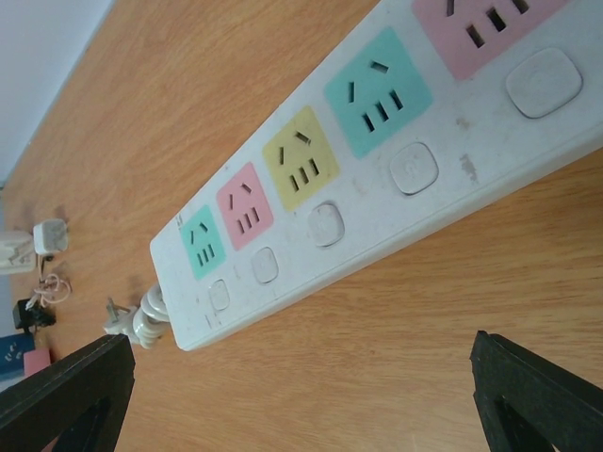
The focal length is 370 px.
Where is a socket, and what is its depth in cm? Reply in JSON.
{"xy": [380, 91], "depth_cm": 12.9}
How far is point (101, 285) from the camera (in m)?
0.400
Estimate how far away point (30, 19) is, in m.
0.382
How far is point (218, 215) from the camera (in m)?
0.197
